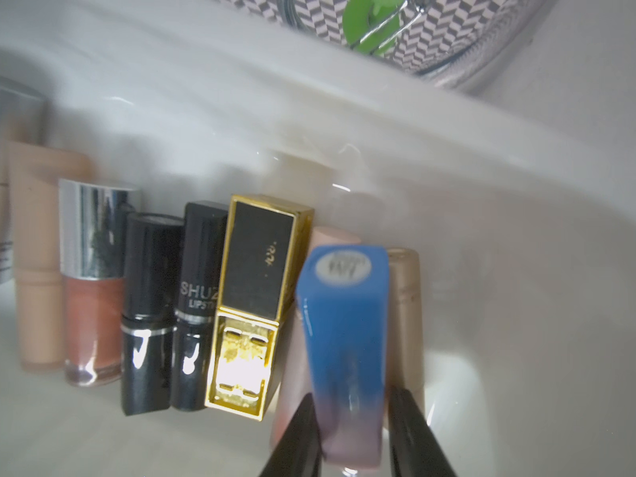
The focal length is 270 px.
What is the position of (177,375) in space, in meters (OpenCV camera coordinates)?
(-0.056, 0.052, 0.110)

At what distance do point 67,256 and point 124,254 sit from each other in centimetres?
1.9

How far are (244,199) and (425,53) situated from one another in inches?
3.02

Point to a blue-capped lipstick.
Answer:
(345, 309)

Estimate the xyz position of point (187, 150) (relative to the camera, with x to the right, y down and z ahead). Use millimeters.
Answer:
(-52, -32, 112)

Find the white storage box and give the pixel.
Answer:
(516, 248)

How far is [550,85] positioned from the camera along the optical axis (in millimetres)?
91

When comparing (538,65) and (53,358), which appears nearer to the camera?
(538,65)

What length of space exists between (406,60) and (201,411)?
17.1 centimetres

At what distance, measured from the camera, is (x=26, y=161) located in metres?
0.109

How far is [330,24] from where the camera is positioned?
9.4 cm

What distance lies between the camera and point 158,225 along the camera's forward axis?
105 millimetres

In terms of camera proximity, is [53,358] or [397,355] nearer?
[397,355]

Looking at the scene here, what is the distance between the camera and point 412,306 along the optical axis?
9.4 cm

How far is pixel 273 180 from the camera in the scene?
0.109 metres

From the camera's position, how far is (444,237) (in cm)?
10.2

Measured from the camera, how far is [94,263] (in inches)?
4.25

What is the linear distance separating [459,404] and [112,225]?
0.159 meters

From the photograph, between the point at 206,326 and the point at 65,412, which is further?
the point at 65,412
